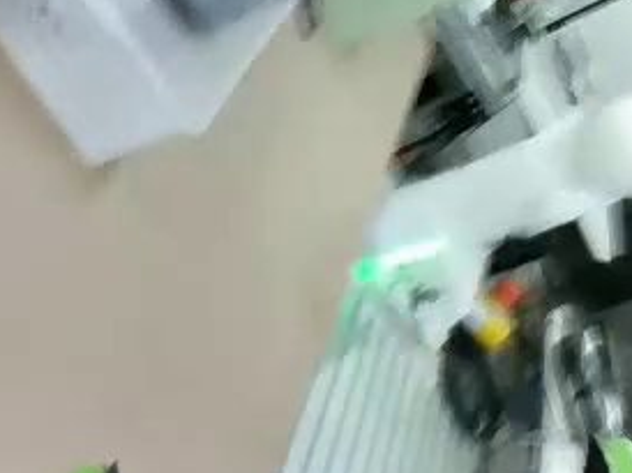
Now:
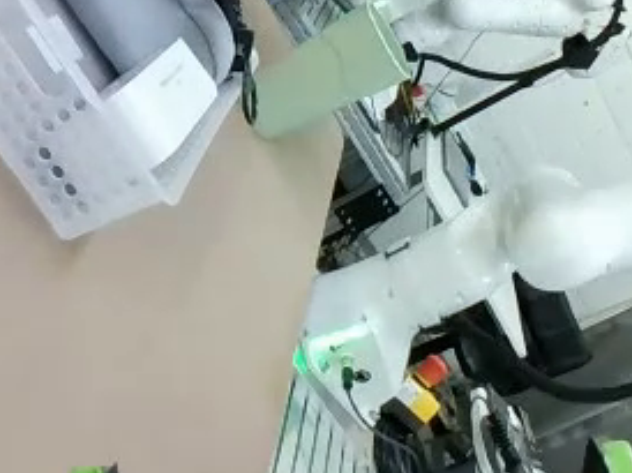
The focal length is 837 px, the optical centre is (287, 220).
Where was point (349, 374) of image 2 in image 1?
[416, 293]
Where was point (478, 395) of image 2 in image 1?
[553, 318]
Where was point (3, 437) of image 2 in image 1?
[6, 378]
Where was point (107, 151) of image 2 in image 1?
[130, 77]
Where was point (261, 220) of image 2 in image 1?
[323, 137]
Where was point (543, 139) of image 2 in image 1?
out of view
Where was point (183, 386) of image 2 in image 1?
[217, 317]
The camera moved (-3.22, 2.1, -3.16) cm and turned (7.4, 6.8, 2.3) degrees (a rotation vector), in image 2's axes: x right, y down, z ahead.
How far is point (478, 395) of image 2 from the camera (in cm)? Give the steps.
In image 1: (553, 318)
Lens distortion: too large to triangulate
Estimated depth ≈ 136.0 cm
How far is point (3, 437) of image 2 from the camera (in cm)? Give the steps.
In image 1: (6, 378)
Lens distortion: too large to triangulate
Estimated depth ≈ 35.2 cm
